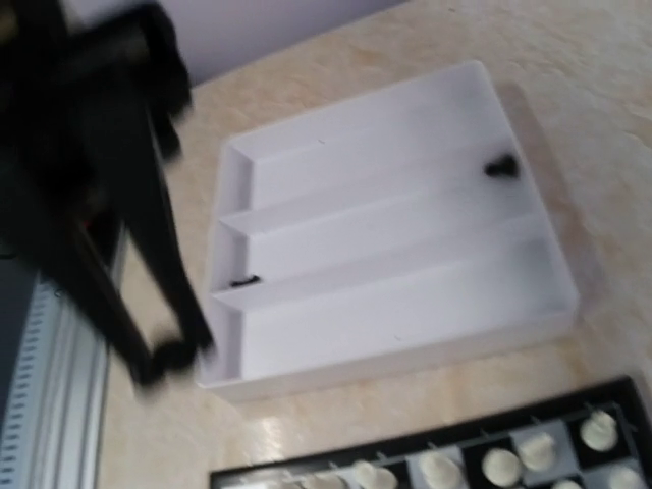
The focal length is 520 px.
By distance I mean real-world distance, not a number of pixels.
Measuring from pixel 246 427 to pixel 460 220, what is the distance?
0.227 metres

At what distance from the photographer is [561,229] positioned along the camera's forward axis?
1.194 ft

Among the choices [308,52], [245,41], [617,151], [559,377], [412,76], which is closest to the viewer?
[559,377]

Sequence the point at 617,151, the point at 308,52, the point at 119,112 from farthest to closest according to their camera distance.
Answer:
the point at 308,52 → the point at 617,151 → the point at 119,112

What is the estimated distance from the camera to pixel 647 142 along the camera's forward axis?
376mm

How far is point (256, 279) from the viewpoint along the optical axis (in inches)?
17.23

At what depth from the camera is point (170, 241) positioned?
0.479ft

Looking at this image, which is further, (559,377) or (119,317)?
(559,377)

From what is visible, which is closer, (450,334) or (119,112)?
(119,112)

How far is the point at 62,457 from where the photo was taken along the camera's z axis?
1.350 ft

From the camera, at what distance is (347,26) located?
0.640 meters

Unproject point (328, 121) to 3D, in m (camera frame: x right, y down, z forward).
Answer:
(0.007, -0.121, 0.505)

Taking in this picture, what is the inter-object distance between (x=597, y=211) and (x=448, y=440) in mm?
203

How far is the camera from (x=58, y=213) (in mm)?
140

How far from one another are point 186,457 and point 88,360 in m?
0.164

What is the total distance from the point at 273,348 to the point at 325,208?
0.134 m

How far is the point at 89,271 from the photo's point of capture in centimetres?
13.8

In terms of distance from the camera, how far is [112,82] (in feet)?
0.475

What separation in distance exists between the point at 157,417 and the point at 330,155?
0.286m

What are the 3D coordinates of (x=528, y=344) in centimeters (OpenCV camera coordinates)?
(13.6, 6.6, 32.5)

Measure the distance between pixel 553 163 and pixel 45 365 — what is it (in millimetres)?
514

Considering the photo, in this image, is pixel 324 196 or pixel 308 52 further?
pixel 308 52

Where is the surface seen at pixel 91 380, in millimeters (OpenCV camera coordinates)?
(-214, 126, 451)
